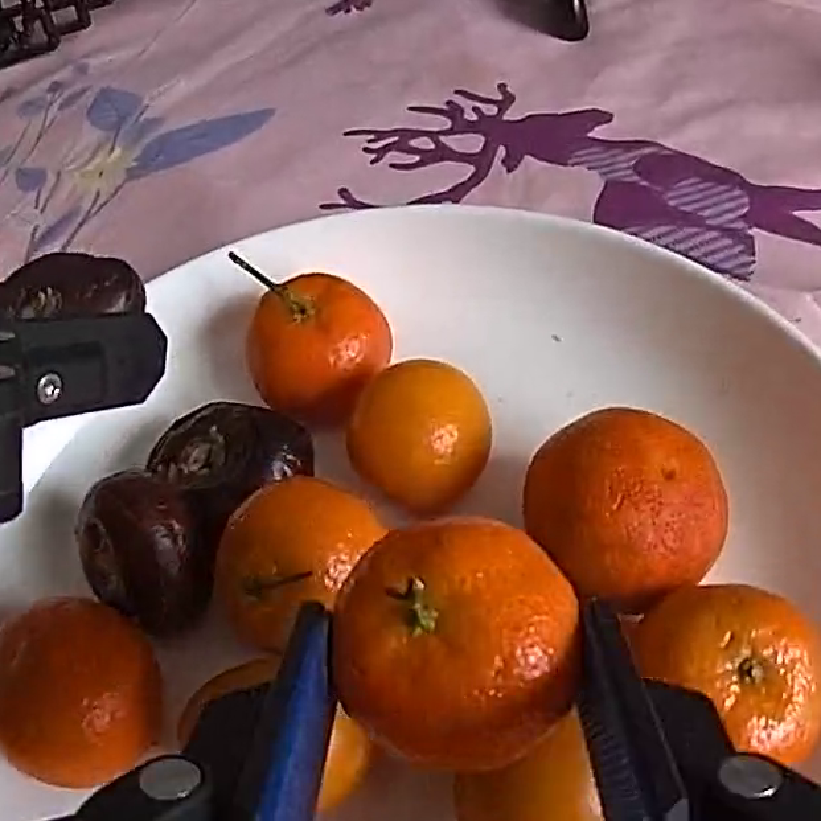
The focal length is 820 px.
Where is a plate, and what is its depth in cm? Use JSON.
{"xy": [734, 370], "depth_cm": 20.3}
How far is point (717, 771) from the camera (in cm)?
7.6
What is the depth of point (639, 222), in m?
0.267
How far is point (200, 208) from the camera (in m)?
0.294
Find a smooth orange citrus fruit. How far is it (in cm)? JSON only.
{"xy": [418, 430], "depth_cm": 18.6}
